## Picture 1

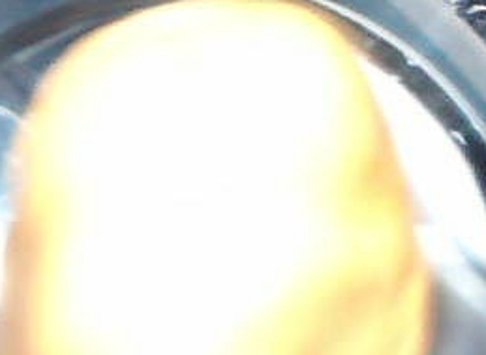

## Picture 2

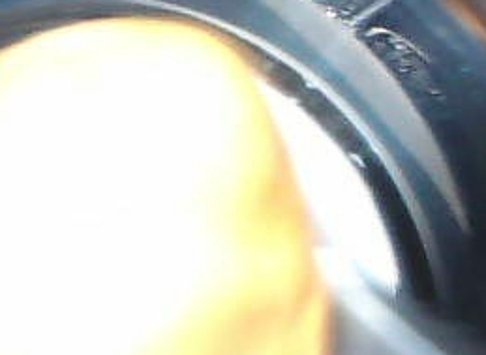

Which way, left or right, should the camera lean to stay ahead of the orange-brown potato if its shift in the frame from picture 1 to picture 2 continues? left
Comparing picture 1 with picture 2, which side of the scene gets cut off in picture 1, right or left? right
